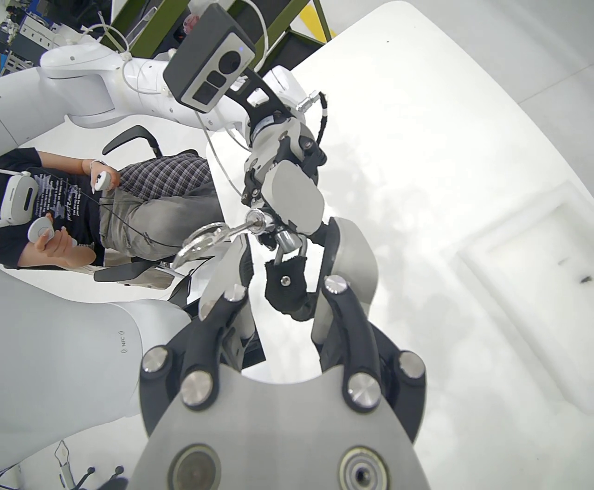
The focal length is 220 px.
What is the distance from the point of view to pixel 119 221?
0.772m

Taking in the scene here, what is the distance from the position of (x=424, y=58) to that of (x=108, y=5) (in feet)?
8.476

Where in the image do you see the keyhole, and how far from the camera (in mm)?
(256, 217), 163 mm

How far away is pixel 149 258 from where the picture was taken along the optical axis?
0.832 meters

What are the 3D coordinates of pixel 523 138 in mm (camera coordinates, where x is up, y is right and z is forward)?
(153, 375, 320)

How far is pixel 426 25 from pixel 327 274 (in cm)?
60.2

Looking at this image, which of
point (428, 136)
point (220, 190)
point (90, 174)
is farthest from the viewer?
point (90, 174)

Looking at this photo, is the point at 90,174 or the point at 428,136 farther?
the point at 90,174

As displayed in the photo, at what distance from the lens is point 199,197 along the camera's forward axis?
2.497 feet

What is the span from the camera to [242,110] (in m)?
0.285

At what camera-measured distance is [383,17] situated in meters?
0.452

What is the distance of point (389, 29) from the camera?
1.453 feet

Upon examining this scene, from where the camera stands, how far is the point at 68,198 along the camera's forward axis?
2.348 ft

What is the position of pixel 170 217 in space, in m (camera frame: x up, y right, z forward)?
(0.056, -0.396, 0.727)

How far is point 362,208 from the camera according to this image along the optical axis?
0.421 m

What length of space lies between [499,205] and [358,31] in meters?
0.473

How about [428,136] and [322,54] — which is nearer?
[428,136]

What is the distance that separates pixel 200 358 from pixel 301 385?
0.031 metres
